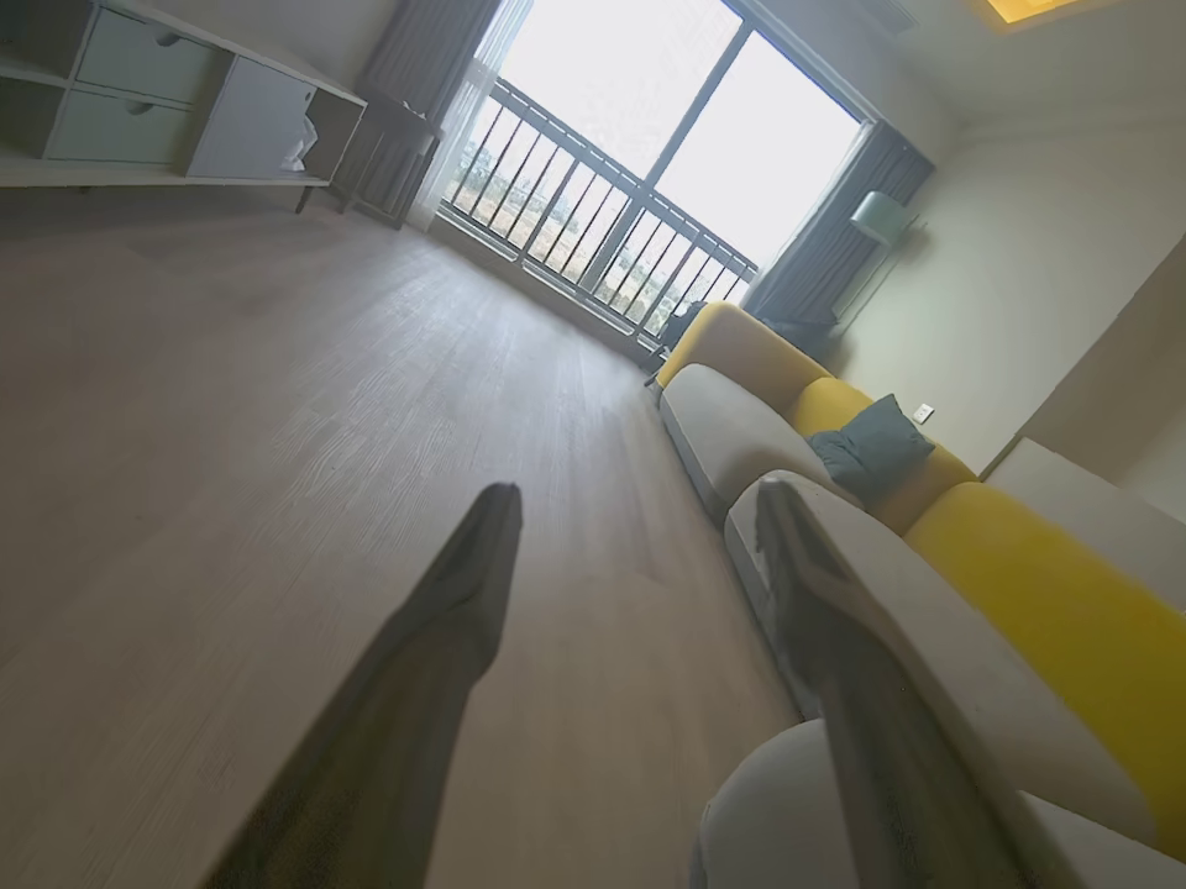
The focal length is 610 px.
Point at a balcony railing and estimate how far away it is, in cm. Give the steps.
Location: (546, 199)
Edges: (551, 284), (630, 173)
Size in pixels = √((630 − 551)² + (284 − 173)²) = 136 px
Real size ≈ 75.3 cm
Depth = focal length × real size / size in pixels = 610 × 75.3 / 136 = 337.7 cm
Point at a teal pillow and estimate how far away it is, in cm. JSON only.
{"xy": [871, 452], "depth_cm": 200.5}
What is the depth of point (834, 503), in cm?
165.3
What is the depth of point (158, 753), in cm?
54.9
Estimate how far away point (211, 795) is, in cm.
54.5
